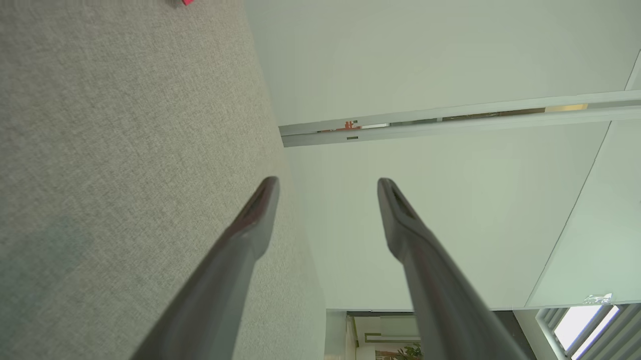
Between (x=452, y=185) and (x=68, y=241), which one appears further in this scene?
(x=452, y=185)

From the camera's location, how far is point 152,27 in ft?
0.54

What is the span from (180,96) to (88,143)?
7.8 cm

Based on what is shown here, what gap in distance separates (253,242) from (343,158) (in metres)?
0.72

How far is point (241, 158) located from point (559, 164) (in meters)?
0.92

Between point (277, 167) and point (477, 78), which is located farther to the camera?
point (477, 78)

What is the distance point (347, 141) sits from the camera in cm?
75.5

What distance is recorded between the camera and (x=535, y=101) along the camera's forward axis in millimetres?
622

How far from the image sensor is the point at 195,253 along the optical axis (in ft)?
0.63

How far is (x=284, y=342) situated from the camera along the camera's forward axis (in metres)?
0.36

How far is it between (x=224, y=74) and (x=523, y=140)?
80.5 centimetres

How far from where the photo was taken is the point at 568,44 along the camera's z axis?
0.55 meters

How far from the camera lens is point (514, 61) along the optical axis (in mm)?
583

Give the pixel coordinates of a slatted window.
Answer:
[591, 330]

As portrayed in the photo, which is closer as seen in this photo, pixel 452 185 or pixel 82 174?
pixel 82 174

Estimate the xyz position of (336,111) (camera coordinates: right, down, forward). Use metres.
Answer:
(0.049, -0.177, 0.708)

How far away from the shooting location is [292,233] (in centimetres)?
44.2

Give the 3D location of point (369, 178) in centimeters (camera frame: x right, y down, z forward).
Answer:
(16.7, 2.1, 80.8)
